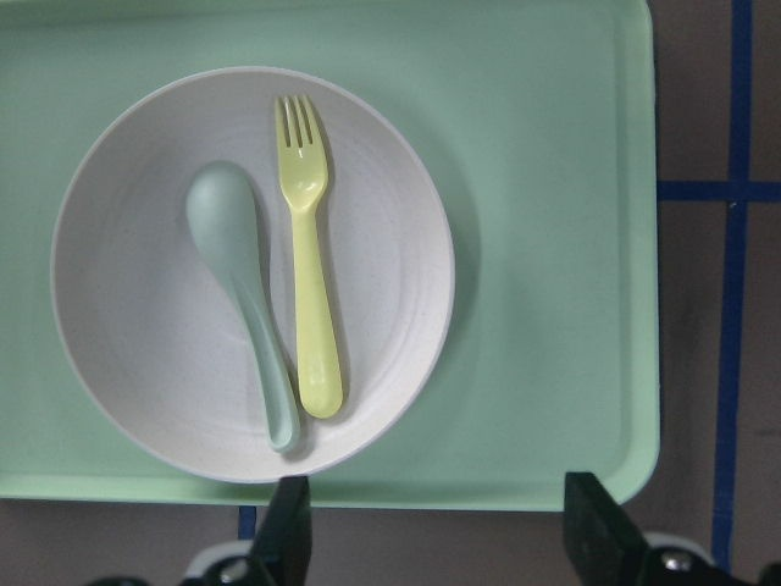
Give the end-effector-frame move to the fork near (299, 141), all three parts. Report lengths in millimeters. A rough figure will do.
left: 61 millimeters, up: 122 millimeters, forward: 140 millimeters
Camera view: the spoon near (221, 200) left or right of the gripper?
left
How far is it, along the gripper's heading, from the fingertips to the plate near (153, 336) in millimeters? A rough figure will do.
about 140 millimeters
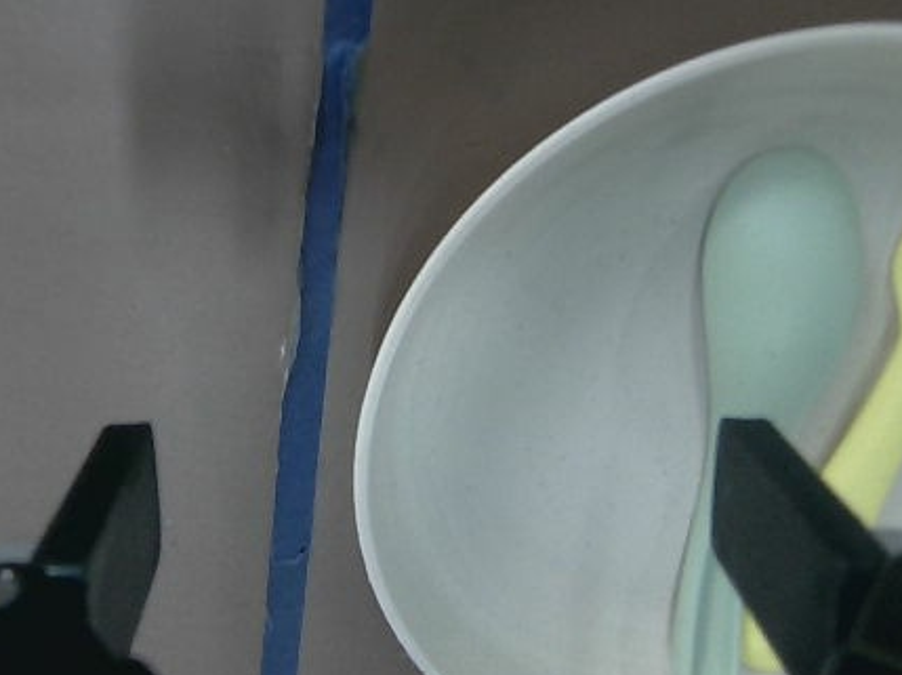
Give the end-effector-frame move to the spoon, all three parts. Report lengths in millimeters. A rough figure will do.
right: 80 millimeters, up: 12 millimeters, forward: 64 millimeters
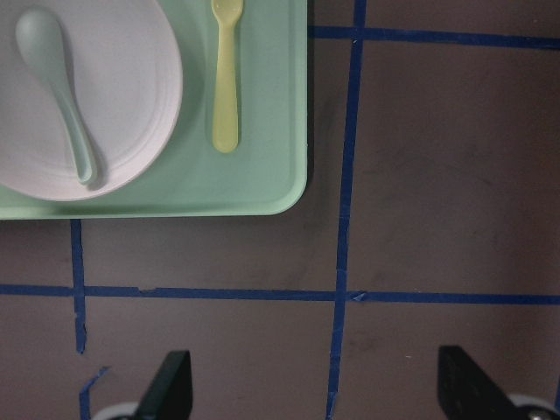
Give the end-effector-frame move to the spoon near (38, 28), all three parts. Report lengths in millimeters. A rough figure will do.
left: 205 millimeters, up: 184 millimeters, forward: 175 millimeters
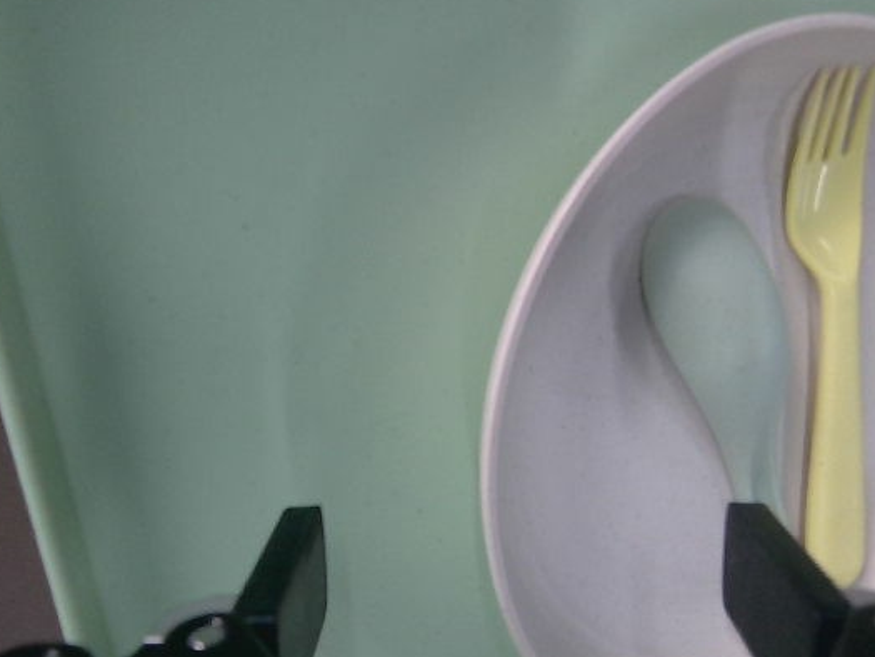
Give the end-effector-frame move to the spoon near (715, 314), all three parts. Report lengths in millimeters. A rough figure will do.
right: 49 millimeters, up: 38 millimeters, forward: 45 millimeters
